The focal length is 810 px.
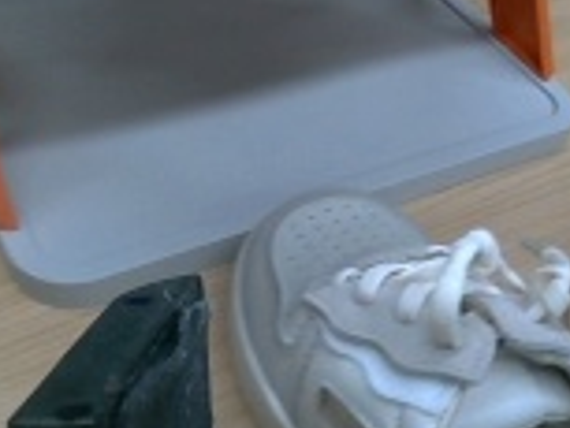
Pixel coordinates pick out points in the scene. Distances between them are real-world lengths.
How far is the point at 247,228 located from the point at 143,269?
38 mm

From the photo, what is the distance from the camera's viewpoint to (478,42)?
0.38 metres

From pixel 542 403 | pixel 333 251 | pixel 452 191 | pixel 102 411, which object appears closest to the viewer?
pixel 102 411

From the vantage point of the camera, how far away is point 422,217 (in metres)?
0.31

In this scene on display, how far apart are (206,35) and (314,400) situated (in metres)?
0.20

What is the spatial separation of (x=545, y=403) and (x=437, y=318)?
3.4 cm

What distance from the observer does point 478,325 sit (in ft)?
0.60

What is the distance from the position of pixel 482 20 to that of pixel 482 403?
9.90 inches

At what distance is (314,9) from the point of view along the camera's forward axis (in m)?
0.38

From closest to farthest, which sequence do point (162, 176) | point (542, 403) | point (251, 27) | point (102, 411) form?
point (102, 411) < point (542, 403) < point (162, 176) < point (251, 27)

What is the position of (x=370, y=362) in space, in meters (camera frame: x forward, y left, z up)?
(0.189, -0.021, -0.036)

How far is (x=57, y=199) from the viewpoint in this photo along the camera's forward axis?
28.0 centimetres

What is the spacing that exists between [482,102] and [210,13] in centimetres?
12.6

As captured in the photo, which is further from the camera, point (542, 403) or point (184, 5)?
point (184, 5)

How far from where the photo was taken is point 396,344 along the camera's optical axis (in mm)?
188

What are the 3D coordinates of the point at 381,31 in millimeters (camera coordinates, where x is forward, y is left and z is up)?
(376, -45, 83)

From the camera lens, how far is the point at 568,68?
0.39 meters

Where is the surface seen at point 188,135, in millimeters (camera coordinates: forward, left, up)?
(310, 35, 28)

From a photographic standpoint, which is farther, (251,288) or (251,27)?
(251,27)

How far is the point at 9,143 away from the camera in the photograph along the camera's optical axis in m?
0.30

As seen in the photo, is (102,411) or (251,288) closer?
(102,411)

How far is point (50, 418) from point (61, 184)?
0.23 meters

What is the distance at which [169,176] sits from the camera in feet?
0.97
